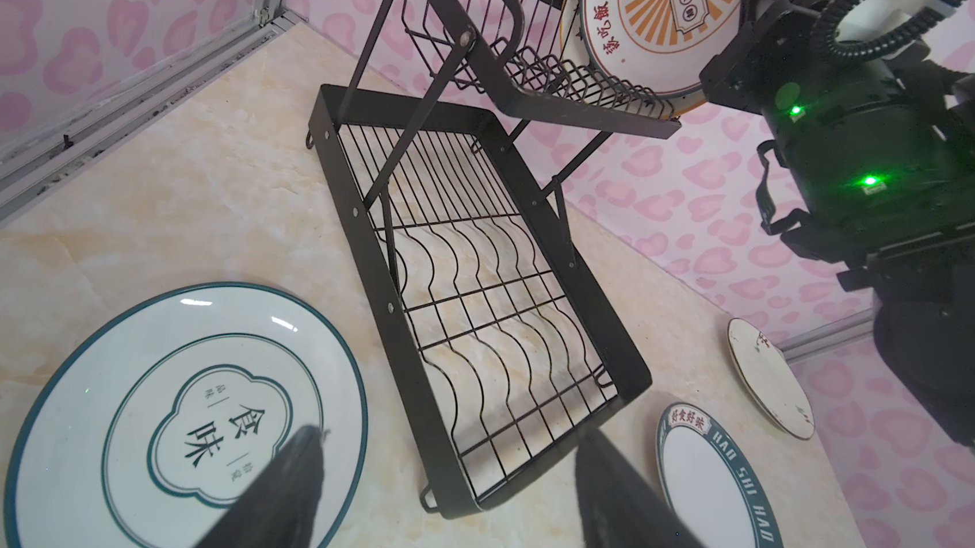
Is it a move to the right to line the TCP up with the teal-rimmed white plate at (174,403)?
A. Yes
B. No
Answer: B. No
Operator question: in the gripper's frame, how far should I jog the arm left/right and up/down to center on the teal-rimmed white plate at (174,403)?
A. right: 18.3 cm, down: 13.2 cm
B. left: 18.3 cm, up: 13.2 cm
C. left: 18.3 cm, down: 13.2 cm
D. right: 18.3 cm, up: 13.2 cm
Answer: C. left: 18.3 cm, down: 13.2 cm
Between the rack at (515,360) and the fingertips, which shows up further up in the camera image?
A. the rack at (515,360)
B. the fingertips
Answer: A. the rack at (515,360)
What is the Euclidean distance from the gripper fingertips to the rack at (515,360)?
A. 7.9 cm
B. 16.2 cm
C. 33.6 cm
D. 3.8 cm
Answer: C. 33.6 cm
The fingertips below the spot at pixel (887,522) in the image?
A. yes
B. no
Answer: B. no
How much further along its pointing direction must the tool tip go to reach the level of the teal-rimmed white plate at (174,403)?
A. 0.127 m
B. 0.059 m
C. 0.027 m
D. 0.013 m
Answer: A. 0.127 m
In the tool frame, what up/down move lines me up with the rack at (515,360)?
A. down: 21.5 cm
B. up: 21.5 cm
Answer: A. down: 21.5 cm
